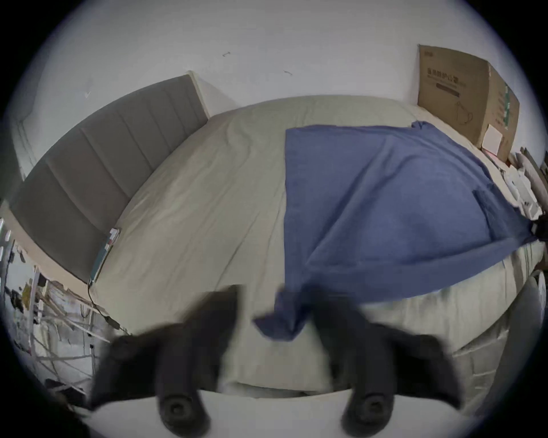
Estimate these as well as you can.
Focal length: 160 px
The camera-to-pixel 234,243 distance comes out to 22.0 centimetres.
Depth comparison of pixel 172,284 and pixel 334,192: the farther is pixel 334,192.
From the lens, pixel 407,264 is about 14.9 centimetres away.
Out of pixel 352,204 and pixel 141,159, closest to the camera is pixel 352,204.
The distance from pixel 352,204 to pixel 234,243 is 17.6 centimetres.
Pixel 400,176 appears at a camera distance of 23.3 centimetres.
